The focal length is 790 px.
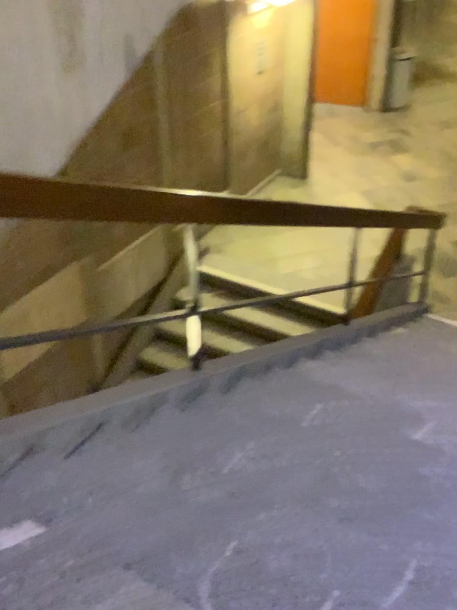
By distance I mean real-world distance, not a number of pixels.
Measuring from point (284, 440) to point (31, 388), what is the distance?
1026 mm

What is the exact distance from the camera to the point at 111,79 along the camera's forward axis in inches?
103

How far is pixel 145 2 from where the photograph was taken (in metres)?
2.66

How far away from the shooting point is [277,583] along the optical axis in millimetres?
2026

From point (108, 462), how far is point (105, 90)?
1.22 meters

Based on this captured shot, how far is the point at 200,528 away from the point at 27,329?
2.69ft

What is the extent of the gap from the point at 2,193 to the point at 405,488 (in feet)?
5.67

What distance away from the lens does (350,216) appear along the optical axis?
12.8 feet

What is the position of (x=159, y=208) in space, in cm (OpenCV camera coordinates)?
(-24, -34, 276)

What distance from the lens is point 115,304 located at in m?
2.84

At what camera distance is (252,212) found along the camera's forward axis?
3.19 meters

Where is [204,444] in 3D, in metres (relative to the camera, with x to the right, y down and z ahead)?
(-0.09, 0.50, 2.83)

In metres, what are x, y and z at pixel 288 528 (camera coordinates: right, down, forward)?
(0.18, 0.66, 2.32)

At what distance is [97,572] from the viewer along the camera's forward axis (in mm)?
1871

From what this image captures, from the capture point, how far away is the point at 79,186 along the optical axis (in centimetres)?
232

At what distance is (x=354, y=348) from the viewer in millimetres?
4780

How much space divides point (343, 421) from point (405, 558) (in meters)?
1.15

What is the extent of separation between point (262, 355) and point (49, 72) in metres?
2.04
